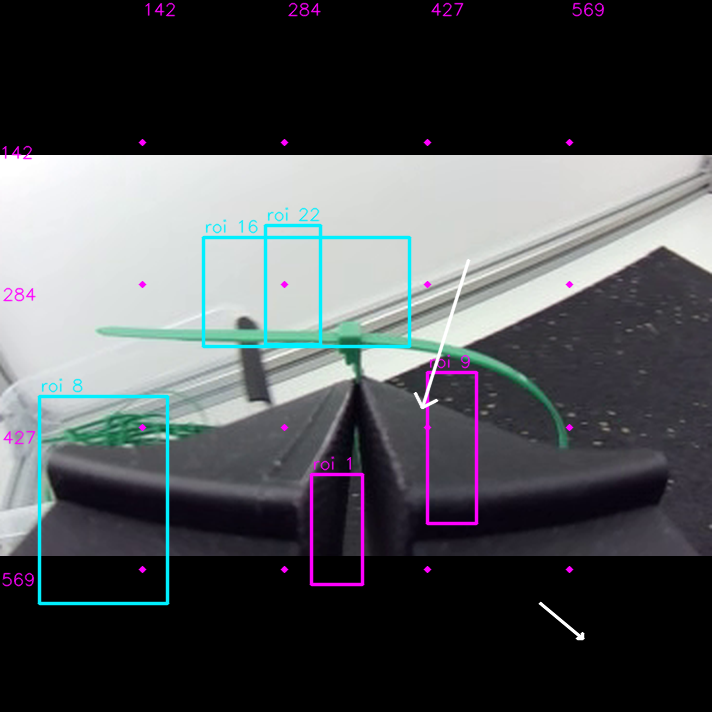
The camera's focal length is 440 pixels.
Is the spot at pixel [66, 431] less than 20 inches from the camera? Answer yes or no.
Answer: yes
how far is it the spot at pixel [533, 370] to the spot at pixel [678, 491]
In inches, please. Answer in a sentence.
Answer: distance from the spot at pixel [533, 370] to the spot at pixel [678, 491] is roughly 8.2 inches
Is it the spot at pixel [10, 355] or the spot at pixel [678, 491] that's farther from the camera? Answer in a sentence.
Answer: Between the spot at pixel [678, 491] and the spot at pixel [10, 355], the one that lies farther from the camera is the spot at pixel [10, 355].
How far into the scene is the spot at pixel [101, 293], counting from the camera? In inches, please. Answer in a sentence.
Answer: The photo places the spot at pixel [101, 293] at a depth of 18.3 inches.
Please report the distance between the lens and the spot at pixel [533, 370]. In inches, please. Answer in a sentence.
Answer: The camera sees the spot at pixel [533, 370] at a depth of 17.7 inches.
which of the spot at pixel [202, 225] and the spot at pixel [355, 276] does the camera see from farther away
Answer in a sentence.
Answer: Between the spot at pixel [202, 225] and the spot at pixel [355, 276], the greater distance from the camera belongs to the spot at pixel [355, 276].
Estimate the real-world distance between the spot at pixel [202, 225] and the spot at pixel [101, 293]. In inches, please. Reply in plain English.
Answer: Straight-line distance, the spot at pixel [202, 225] to the spot at pixel [101, 293]: 6.1 inches.
